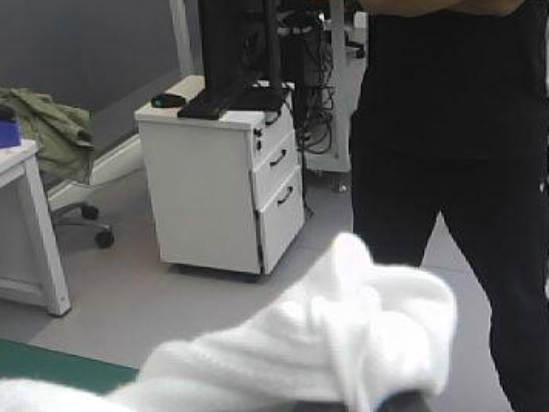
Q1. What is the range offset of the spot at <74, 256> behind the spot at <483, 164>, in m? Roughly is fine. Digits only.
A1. 1.5

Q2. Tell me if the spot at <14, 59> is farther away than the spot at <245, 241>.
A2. Yes

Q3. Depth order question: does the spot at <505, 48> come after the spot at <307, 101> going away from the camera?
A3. No

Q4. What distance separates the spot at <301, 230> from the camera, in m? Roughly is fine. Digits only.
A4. 3.0

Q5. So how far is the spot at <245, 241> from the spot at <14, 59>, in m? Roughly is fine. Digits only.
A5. 1.3

